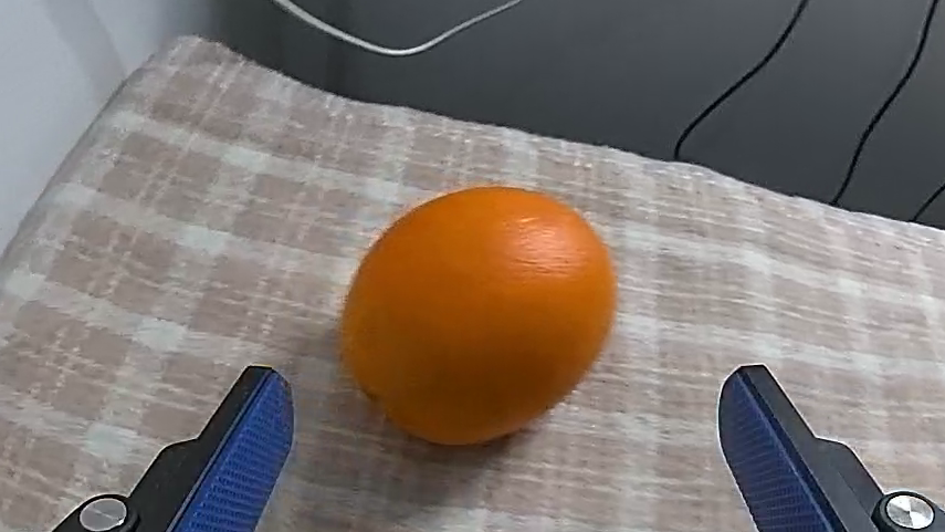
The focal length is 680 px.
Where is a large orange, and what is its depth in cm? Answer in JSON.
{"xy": [479, 305], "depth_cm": 15.3}
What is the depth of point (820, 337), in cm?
23.5
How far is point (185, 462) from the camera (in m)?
0.086
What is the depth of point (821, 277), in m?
0.258
